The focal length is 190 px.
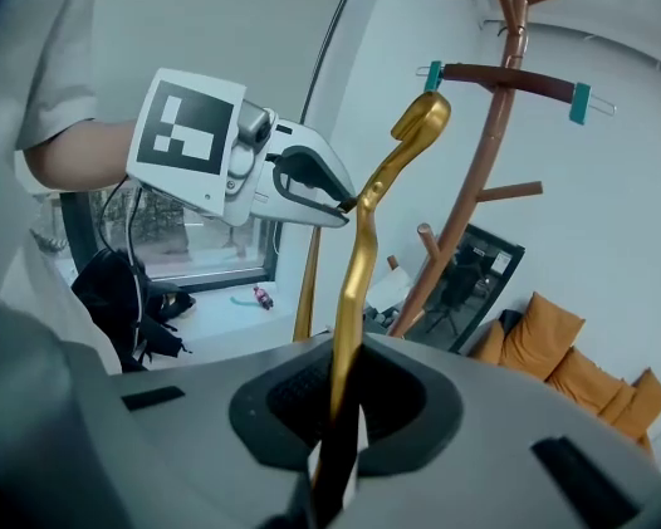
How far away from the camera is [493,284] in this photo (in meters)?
0.77

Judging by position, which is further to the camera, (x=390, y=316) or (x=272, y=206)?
(x=390, y=316)

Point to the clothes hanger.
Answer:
(356,264)

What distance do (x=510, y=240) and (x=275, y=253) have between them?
1.46 metres

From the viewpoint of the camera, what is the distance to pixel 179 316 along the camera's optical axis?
0.74 m

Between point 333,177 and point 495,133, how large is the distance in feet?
0.80

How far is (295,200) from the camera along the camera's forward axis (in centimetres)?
16.7

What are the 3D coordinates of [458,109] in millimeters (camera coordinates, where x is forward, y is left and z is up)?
(886, -874, 1064)

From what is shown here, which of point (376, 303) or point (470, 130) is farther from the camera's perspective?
point (470, 130)

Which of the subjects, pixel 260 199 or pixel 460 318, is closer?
pixel 260 199

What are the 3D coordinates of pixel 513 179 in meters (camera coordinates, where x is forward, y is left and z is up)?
(0.811, -1.158, 0.519)

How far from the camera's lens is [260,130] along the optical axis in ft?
0.38

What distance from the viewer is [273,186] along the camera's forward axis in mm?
152

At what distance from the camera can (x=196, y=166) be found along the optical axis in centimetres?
9.7

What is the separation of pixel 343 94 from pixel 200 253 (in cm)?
100.1

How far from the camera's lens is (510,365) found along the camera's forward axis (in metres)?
0.80

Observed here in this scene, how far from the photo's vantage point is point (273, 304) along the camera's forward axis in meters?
0.97

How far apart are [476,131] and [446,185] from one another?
46.5 cm
